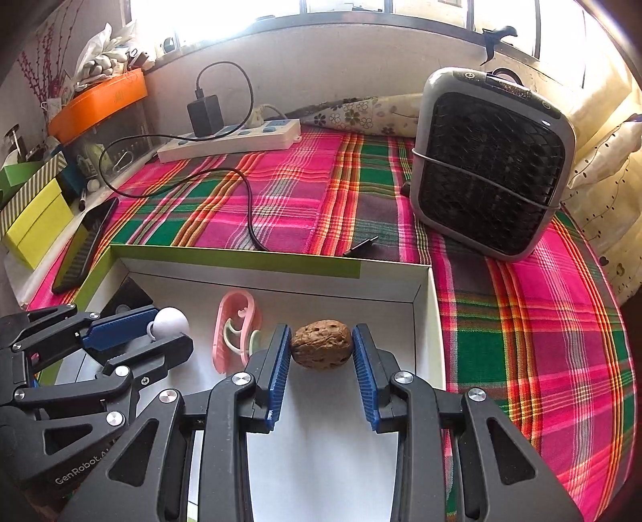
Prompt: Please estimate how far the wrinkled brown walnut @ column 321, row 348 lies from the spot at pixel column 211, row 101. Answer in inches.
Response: 15.7 in

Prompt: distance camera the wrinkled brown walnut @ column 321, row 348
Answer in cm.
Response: 10.5 cm

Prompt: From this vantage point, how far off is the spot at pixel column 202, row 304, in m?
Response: 0.152 m

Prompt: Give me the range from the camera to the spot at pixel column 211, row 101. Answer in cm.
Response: 29.9 cm

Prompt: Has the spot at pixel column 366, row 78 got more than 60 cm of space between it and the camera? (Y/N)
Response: N

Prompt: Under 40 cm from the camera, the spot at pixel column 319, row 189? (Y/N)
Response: Y

